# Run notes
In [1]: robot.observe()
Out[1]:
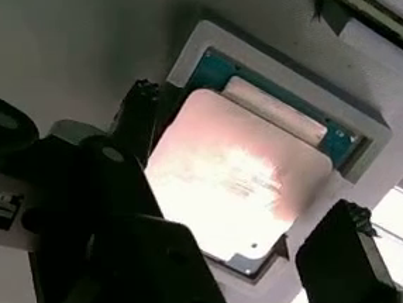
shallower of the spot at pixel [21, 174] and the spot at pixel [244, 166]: The spot at pixel [21, 174].
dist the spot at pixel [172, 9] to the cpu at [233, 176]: 45 mm.
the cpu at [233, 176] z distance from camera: 147 mm.
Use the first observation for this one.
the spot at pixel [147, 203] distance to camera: 101 mm.
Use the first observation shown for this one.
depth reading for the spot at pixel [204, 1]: 143 mm.
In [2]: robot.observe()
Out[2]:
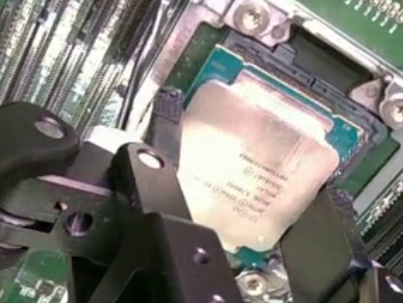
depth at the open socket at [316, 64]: 149 mm.
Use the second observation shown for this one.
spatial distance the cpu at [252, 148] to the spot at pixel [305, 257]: 31 mm.
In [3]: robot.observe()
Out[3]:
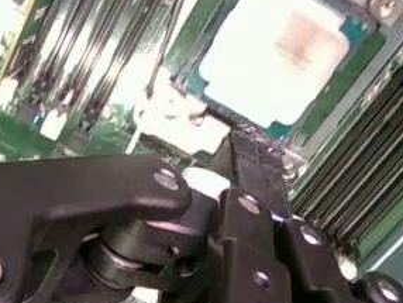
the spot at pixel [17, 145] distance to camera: 233 mm.
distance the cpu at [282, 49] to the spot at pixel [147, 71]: 51 mm.
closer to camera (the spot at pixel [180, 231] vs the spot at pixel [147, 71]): The spot at pixel [180, 231].
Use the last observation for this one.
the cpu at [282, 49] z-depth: 203 mm.
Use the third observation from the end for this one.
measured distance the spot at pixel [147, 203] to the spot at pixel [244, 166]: 49 mm.
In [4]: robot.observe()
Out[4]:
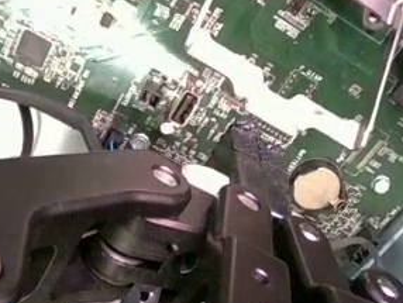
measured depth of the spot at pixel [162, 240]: 109 mm.
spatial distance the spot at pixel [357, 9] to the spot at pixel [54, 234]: 150 mm.
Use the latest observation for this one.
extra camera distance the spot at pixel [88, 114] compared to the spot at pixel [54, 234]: 132 mm.
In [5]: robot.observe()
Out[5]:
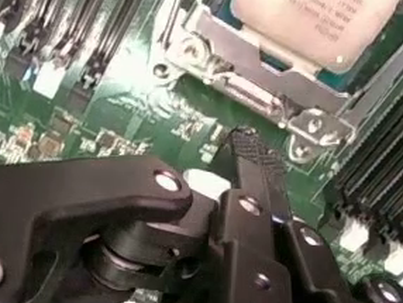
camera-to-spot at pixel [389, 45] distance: 179 mm.
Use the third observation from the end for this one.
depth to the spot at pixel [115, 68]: 214 mm.
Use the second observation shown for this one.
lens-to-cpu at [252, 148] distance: 145 mm.
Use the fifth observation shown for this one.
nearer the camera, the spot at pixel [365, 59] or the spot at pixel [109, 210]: The spot at pixel [109, 210].
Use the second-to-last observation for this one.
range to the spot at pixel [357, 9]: 202 mm.
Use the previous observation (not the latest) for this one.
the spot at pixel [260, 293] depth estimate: 87 mm.
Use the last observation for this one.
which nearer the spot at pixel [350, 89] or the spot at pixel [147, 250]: The spot at pixel [147, 250].
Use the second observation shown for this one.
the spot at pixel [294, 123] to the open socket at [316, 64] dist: 18 mm.
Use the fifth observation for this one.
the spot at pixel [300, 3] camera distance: 167 mm.
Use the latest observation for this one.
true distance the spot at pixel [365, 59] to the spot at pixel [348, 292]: 94 mm.
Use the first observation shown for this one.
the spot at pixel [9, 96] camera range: 155 mm.
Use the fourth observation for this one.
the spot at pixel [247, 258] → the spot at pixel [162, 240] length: 21 mm.
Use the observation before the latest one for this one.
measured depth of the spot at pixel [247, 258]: 95 mm.
